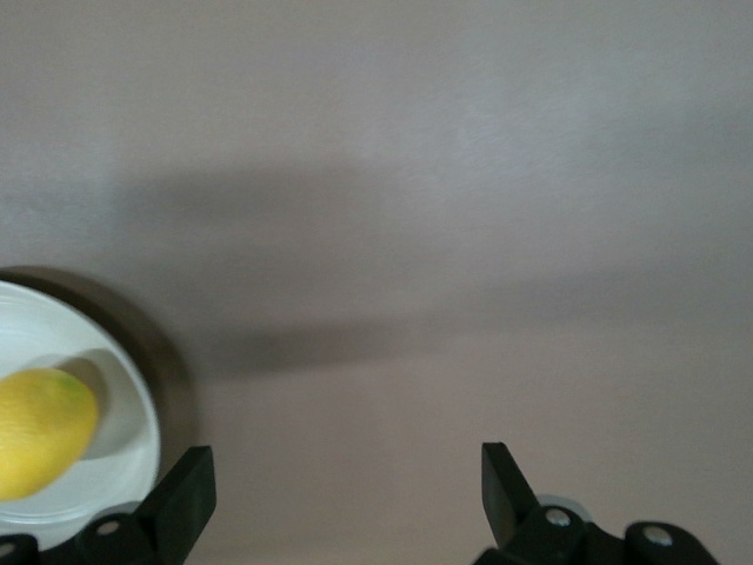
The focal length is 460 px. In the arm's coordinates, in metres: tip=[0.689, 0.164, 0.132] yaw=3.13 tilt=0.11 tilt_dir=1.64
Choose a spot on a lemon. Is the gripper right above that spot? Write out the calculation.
Lemon: at (41, 430)
Spot straight below the gripper: (358, 327)
Gap right in the picture ≈ -0.178 m
Gap up in the picture ≈ -0.041 m
Picture right, in the arm's axes = (cos(yaw), sin(yaw)) = (cos(3.13), sin(3.13)) = (-1.000, 0.012)
Picture up, in the arm's axes = (-sin(yaw), cos(yaw)) = (-0.012, -1.000)
Move = gap right * picture right + gap up * picture up = -0.178 * (-1.000, 0.012) + (-0.041) * (-0.012, -1.000) = (0.178, 0.039) m
Goal = tip + move = (0.689, 0.164) + (0.178, 0.039) = (0.867, 0.203) m
Length of the move = sqrt(0.178^2 + 0.039^2) = 0.182 m
Lined up (within 0.02 m)? 0.182 >= 0.02, so no
